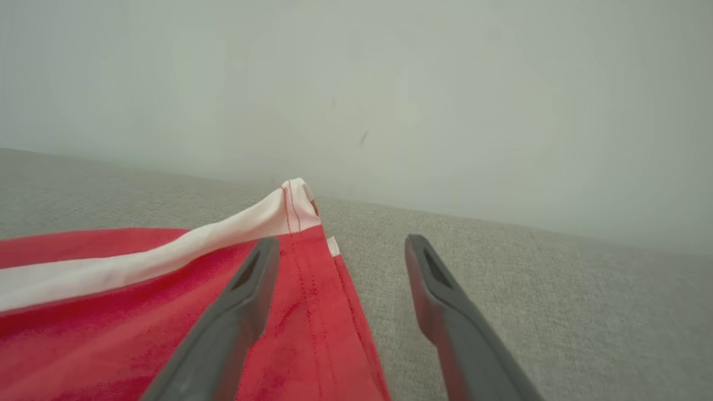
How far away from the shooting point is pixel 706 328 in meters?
0.123

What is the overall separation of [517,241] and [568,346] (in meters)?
0.073

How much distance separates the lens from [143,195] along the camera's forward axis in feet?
0.759

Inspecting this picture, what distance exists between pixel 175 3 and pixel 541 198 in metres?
0.446

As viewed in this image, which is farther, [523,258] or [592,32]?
[592,32]

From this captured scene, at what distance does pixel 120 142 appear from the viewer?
1.572 feet

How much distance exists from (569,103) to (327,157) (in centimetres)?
24.9

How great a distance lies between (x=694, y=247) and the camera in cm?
31.7

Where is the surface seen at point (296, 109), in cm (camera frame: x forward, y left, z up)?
(37.8, 6.9, 10.3)

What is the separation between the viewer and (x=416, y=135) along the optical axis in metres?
0.353

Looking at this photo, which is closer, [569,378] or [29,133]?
[569,378]

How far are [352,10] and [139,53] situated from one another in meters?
0.274

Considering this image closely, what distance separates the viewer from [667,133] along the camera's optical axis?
0.285 metres

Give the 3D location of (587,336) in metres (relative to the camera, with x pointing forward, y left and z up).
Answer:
(0.120, -0.091, -0.053)

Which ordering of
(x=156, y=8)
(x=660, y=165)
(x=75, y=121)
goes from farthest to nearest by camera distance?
(x=75, y=121) > (x=156, y=8) > (x=660, y=165)

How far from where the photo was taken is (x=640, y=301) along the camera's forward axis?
137mm

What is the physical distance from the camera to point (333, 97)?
359 mm

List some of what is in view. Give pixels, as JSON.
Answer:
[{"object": "leg hem", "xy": [320, 291]}]
